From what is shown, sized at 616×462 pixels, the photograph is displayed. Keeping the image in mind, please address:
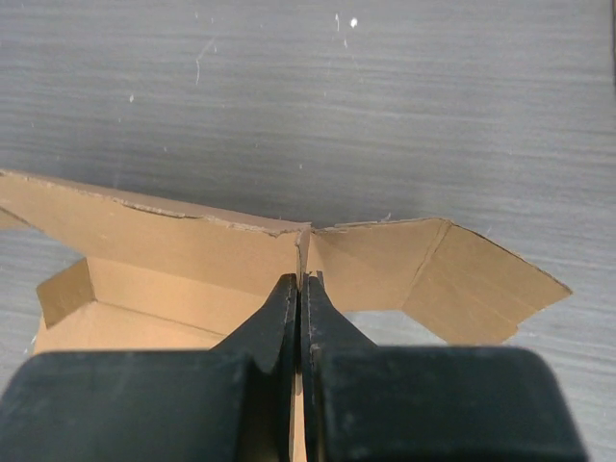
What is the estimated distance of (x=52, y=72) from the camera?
45.1 cm

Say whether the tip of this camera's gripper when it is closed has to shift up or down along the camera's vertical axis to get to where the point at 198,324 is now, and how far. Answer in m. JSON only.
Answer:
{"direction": "down", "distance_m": 0.064}

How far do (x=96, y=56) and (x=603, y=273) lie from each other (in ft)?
1.912

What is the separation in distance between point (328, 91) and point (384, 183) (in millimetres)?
113

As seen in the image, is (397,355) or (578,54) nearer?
(397,355)

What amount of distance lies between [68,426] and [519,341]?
15.55 inches

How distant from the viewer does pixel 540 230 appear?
35.2cm

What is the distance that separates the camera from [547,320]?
34.5 cm

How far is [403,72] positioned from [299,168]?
14.4 cm

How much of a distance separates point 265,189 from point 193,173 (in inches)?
3.24

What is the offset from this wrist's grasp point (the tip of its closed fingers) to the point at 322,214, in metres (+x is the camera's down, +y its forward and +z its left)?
(-0.039, 0.236, -0.023)

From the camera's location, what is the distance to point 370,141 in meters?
0.384

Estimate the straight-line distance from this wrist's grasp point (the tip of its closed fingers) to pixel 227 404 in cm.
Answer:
11.3

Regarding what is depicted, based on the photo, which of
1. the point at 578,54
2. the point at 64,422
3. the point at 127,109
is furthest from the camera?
the point at 127,109

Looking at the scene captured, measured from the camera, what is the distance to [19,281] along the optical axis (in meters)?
0.435

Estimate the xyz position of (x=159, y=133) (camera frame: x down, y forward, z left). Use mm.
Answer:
(-114, 421, 161)

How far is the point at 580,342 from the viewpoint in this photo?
340mm

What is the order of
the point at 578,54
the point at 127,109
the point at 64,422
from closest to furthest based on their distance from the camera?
1. the point at 64,422
2. the point at 578,54
3. the point at 127,109

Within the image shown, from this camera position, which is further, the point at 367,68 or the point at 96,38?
the point at 96,38

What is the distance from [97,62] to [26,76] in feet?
0.317

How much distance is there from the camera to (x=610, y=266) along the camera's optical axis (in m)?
0.341

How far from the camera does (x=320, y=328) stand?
3.56 inches

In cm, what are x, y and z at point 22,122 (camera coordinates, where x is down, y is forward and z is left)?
(-13.6, 45.2, 33.9)

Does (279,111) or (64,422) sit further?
(279,111)

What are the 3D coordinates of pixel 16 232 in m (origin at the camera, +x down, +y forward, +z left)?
(-0.004, 0.441, 0.337)

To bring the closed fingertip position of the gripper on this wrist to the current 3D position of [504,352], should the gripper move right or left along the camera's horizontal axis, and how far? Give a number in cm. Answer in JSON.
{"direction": "right", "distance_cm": 2.1}

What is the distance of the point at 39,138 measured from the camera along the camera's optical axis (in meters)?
0.446
